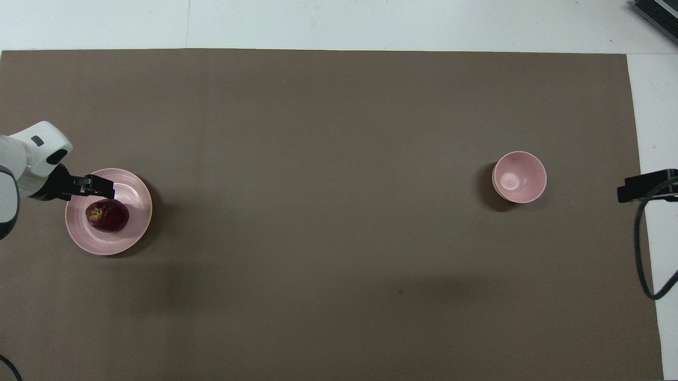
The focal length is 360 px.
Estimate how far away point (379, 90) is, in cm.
92.3
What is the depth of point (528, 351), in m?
0.832
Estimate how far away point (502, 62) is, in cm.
93.0
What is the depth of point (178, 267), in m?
0.846
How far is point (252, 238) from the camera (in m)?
0.860
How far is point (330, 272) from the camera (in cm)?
85.5
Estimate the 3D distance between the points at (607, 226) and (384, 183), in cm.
54.5
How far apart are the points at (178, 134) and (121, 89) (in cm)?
19.4
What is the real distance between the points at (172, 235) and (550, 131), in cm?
95.2
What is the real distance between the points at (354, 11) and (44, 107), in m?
0.818
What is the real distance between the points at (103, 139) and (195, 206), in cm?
28.8
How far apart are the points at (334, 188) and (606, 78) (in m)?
0.750
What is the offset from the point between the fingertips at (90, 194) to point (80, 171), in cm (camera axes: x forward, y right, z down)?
11.5, -10.2, -5.5
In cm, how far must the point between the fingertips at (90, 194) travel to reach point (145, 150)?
17.1
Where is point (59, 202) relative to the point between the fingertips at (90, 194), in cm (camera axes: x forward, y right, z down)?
9.8, -14.1, 2.0
